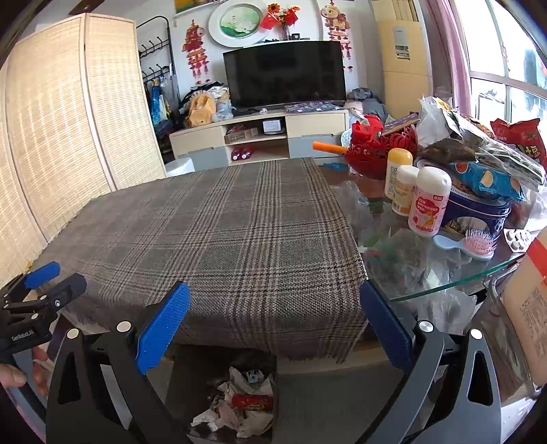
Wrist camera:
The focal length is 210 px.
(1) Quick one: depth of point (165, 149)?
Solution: Approximately 186.1 cm
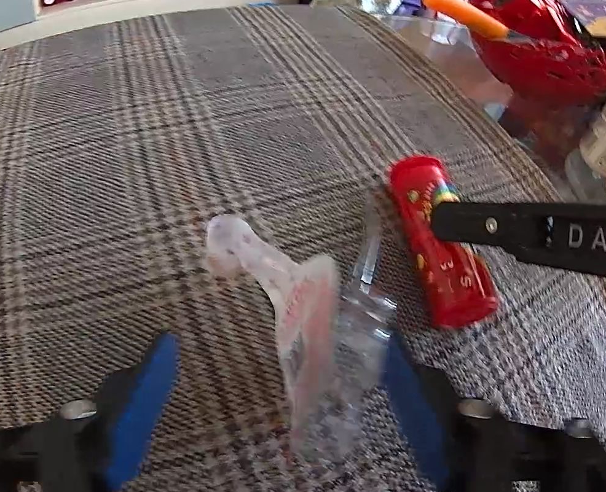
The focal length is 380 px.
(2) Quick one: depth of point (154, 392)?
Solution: Approximately 8.8 cm
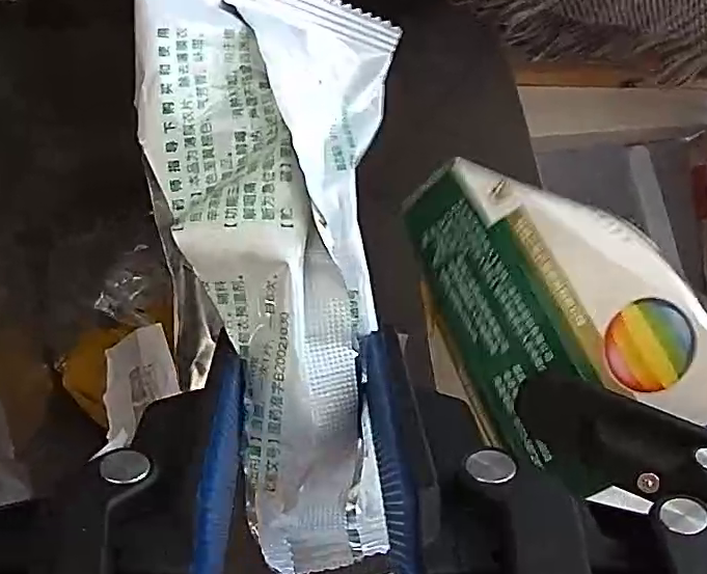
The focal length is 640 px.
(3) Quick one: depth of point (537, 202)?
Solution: Approximately 15.4 cm
